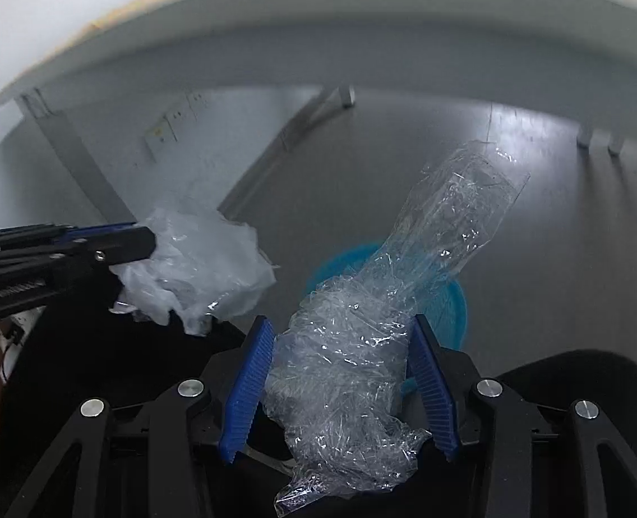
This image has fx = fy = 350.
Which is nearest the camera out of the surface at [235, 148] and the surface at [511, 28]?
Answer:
The surface at [511, 28] sits closer.
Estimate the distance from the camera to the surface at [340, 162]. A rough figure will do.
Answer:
Maybe 45 inches.
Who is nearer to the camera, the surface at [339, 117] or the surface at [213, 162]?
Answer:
The surface at [213, 162] is nearer.
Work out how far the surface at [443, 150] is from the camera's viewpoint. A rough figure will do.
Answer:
Depth: 43 inches.
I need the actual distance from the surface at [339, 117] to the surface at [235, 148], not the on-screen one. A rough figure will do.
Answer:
My estimate is 20 inches.
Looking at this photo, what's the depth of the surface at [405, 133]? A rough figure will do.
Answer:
Its depth is about 47 inches.
